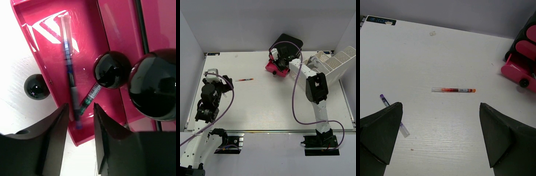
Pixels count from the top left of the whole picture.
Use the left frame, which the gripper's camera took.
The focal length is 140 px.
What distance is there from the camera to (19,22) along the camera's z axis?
0.428ft

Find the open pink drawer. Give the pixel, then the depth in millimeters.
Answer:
[43, 55], 180 millimeters

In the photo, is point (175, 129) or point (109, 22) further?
point (109, 22)

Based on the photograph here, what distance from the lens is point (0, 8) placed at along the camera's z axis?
16.7cm

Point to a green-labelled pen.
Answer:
[90,95]

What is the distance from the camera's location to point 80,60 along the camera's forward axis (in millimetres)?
190

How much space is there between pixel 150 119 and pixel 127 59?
0.05m

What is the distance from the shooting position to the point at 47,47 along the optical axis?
0.18m

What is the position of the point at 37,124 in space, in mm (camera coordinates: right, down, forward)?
(-32, 23, 89)

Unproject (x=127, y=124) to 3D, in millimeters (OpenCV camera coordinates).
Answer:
(49, 45, 177)

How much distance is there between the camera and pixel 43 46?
0.18 m

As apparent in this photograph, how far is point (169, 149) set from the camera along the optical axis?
3.2 centimetres

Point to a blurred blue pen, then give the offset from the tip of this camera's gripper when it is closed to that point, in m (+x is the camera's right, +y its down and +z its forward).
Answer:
(68, 62), offset (-0.018, -0.052, 0.039)

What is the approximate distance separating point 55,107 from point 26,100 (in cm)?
4.0

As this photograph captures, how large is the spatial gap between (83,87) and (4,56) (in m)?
0.11

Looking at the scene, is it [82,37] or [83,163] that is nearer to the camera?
[82,37]

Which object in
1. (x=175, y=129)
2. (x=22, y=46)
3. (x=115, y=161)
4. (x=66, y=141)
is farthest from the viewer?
(x=66, y=141)

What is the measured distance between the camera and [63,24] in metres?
0.18

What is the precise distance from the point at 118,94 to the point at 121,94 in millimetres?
53

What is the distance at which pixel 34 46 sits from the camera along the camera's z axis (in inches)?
6.80
